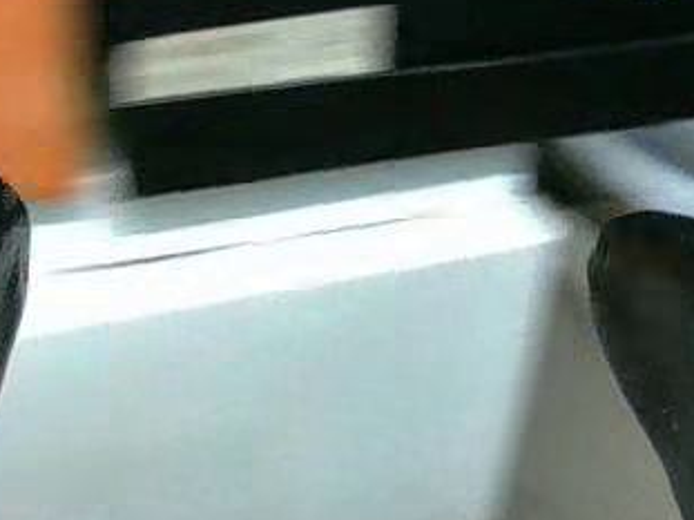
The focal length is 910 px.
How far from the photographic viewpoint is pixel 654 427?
0.10 metres

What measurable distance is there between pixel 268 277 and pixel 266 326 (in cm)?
1.5

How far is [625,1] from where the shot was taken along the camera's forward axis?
0.851 feet

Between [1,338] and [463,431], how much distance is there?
266mm

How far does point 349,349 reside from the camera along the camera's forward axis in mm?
294

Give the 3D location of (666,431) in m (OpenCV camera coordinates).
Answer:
(0.030, 0.016, 0.092)

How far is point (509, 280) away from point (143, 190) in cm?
12.7

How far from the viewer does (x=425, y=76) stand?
25.3 centimetres

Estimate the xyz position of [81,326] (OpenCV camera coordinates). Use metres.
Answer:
(-0.074, 0.019, 0.251)

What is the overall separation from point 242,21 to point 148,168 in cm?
4.8

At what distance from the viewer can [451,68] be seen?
25.3 centimetres

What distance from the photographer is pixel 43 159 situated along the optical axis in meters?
0.23

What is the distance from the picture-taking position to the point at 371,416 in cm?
31.6

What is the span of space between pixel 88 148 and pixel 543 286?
15.9cm

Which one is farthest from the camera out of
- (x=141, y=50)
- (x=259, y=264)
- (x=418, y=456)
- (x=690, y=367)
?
(x=418, y=456)

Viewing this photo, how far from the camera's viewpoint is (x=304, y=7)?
227 mm

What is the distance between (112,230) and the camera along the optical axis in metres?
0.26

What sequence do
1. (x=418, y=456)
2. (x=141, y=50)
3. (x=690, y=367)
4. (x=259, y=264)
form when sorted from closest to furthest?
(x=690, y=367) < (x=141, y=50) < (x=259, y=264) < (x=418, y=456)

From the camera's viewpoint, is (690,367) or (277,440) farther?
(277,440)

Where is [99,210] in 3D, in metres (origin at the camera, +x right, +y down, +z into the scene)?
(-0.069, -0.014, 0.248)

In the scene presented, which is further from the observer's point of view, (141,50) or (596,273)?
(141,50)

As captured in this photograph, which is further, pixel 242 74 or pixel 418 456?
pixel 418 456

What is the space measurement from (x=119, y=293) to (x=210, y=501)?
0.09m
